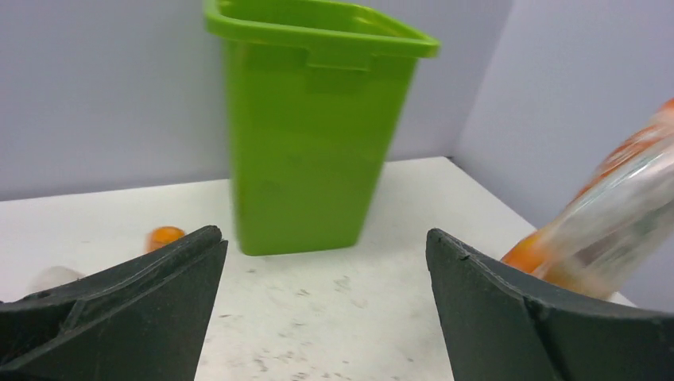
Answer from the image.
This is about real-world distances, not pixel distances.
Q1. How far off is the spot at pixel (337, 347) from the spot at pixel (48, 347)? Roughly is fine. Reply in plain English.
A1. Straight line: 47 centimetres.

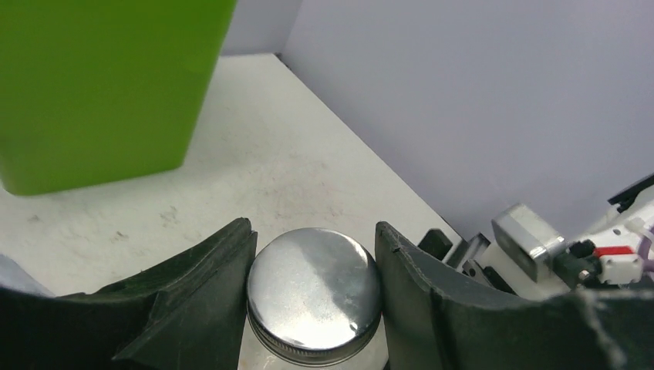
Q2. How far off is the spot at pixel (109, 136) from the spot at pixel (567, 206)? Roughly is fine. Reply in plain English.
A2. Straight line: 81 centimetres.

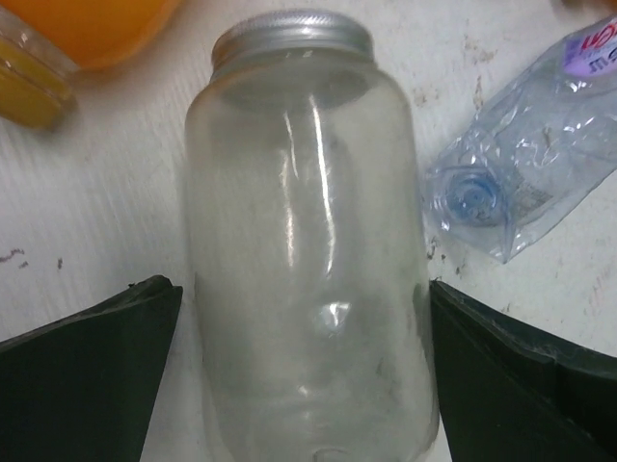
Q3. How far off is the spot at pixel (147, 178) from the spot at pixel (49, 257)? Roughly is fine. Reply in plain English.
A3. Straight line: 4 centimetres.

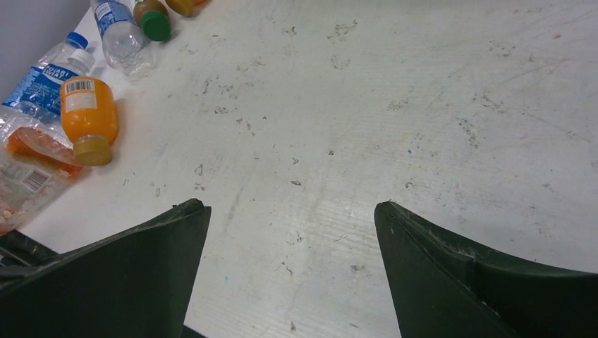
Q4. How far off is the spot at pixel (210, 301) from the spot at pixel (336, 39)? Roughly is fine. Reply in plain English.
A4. Straight line: 31 centimetres.

